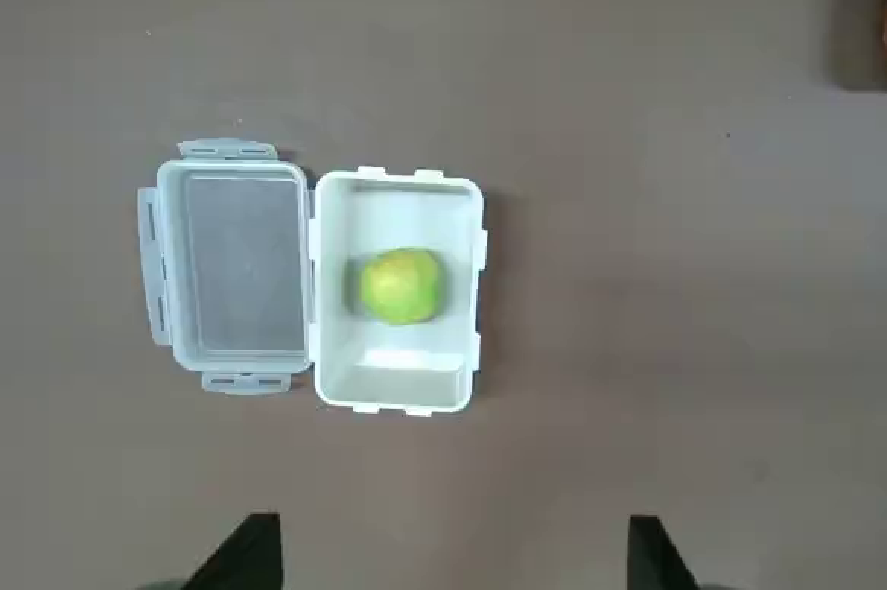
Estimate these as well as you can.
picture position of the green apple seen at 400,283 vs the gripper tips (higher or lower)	Higher
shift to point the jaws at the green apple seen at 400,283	Left 7.9 centimetres, up 4.7 centimetres
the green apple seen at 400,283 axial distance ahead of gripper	39.3 centimetres
